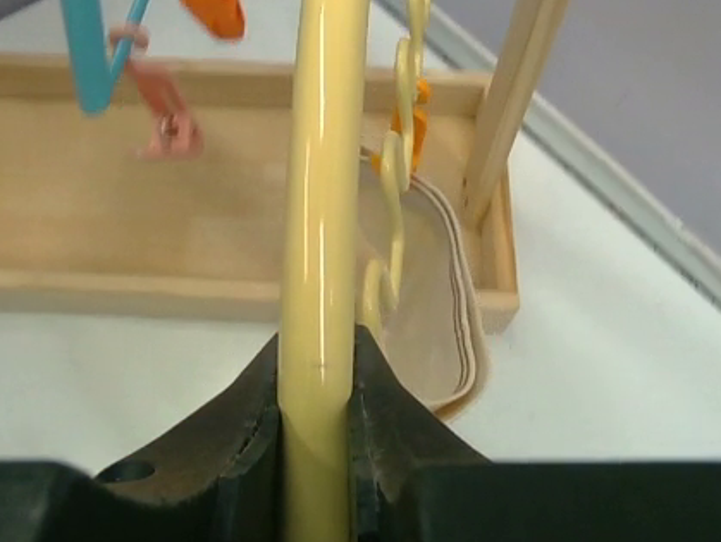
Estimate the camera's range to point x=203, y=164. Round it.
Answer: 63 cm
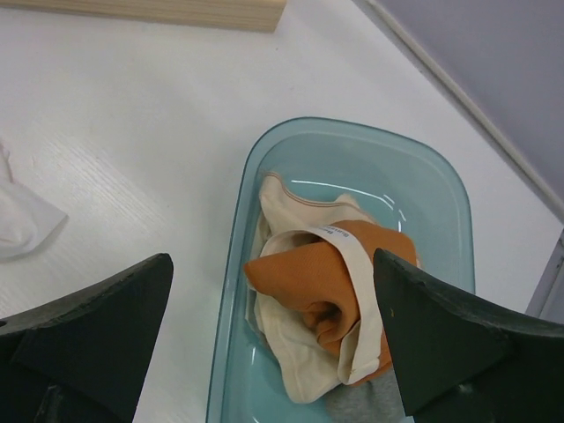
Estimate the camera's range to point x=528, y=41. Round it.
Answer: 46 cm
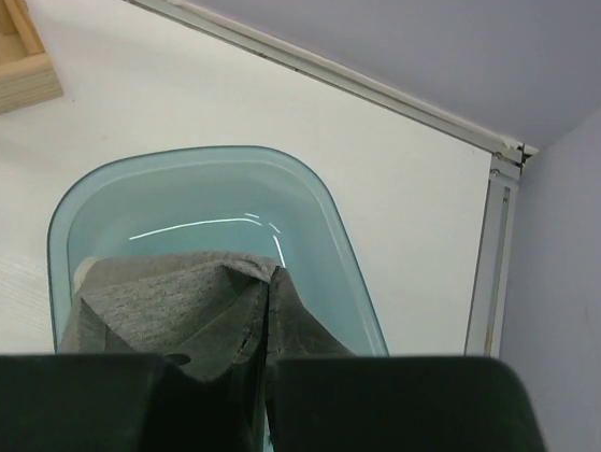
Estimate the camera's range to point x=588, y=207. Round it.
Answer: 48 cm
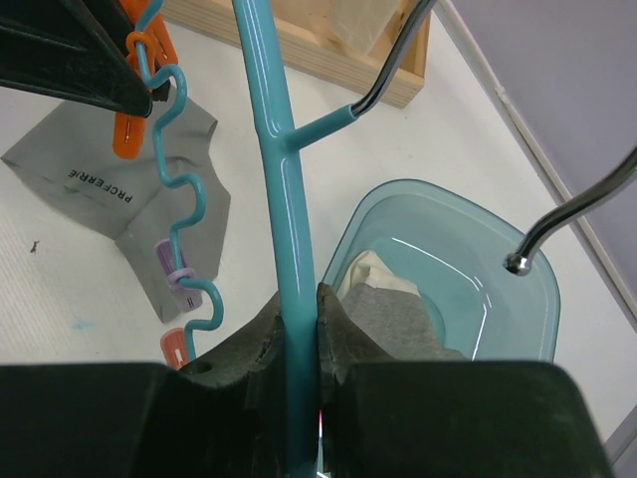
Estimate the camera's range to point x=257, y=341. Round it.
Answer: 9 cm
